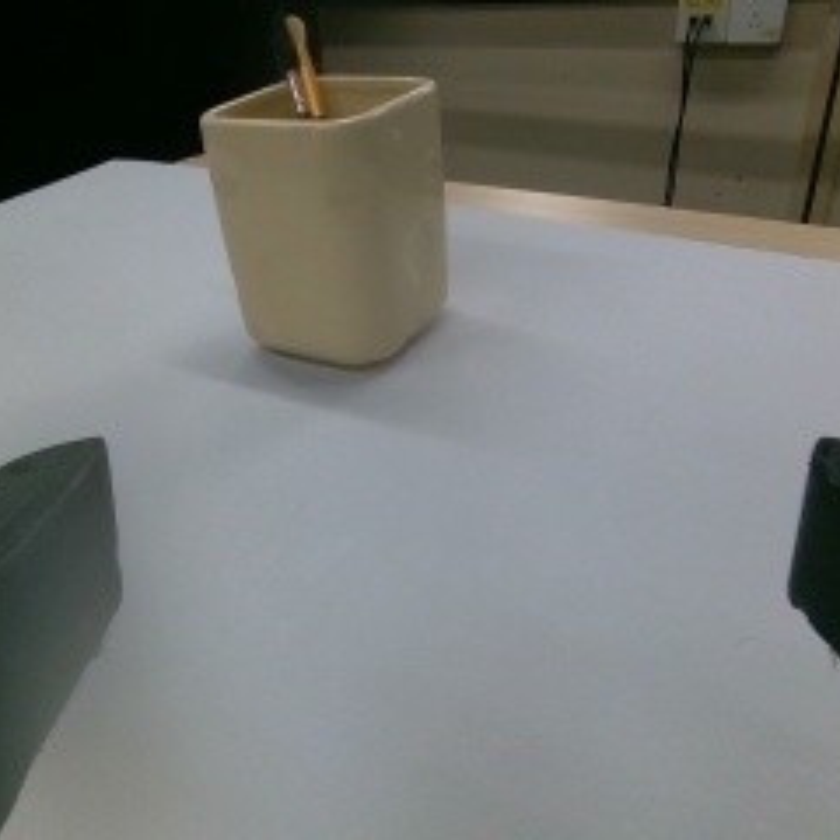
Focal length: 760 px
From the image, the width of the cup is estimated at 9.5 centimeters.
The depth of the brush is 35.0 centimeters.
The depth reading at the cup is 29.9 centimeters.
